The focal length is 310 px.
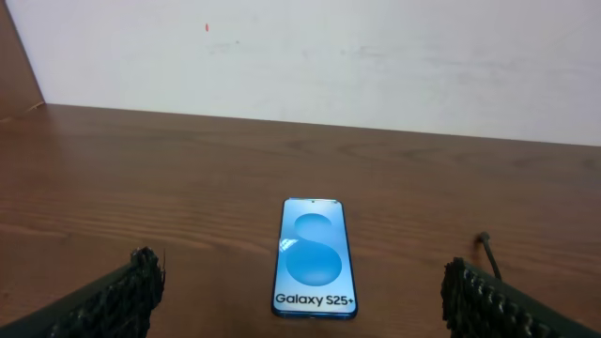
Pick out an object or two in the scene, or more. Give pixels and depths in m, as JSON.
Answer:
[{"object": "pale wall", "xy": [310, 56], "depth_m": 0.539}]

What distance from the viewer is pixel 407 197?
1.372 feet

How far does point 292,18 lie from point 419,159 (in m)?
0.318

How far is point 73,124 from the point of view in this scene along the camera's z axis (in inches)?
21.27

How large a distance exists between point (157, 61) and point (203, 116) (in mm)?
126

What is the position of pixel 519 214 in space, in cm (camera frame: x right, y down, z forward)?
(28.9, 6.0, 40.3)

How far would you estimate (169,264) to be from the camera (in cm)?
29.8

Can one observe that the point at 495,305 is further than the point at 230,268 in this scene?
No

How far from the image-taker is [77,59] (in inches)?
21.94

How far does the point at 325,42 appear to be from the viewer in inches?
20.71

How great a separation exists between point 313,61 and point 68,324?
53.3 cm

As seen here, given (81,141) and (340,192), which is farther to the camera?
(81,141)

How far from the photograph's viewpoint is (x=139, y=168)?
436 millimetres

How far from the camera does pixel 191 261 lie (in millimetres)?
303

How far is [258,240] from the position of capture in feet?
1.093

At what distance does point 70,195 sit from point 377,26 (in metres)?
0.515

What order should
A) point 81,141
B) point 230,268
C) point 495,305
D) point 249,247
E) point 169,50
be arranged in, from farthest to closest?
1. point 169,50
2. point 81,141
3. point 249,247
4. point 230,268
5. point 495,305

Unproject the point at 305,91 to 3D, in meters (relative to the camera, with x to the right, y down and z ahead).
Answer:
(0.005, -0.145, 0.570)
